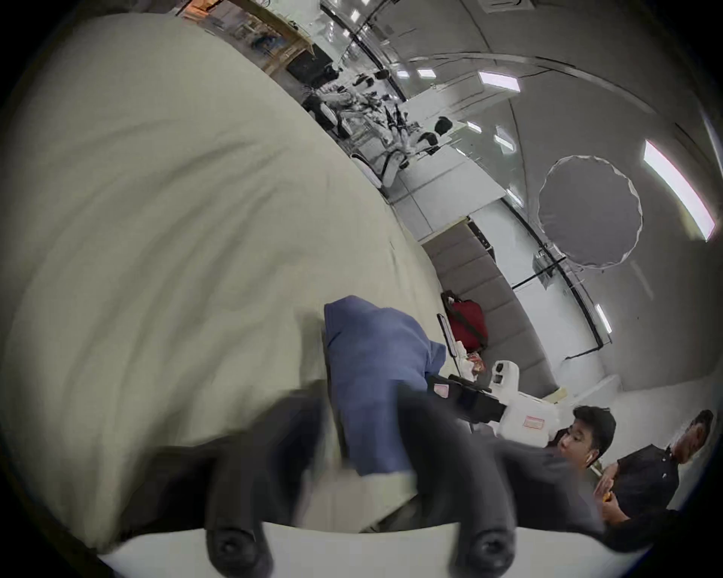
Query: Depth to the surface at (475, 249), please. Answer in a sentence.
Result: The surface at (475, 249) is at a depth of 1.1 meters.
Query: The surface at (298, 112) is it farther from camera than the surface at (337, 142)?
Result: No
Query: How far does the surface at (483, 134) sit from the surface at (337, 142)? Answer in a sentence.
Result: The real-world distance between the surface at (337, 142) and the surface at (483, 134) is approximately 6.3 meters.
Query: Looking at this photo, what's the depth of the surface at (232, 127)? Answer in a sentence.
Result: The surface at (232, 127) appears at a camera distance of 0.2 meters.
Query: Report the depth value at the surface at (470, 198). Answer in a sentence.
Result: The distance from the camera to the surface at (470, 198) is 2.6 meters.
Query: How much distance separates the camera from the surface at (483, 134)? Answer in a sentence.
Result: The distance from the camera to the surface at (483, 134) is 5.8 meters.
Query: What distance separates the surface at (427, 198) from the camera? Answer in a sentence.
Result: From the look of it, the surface at (427, 198) is 3.1 meters from the camera.
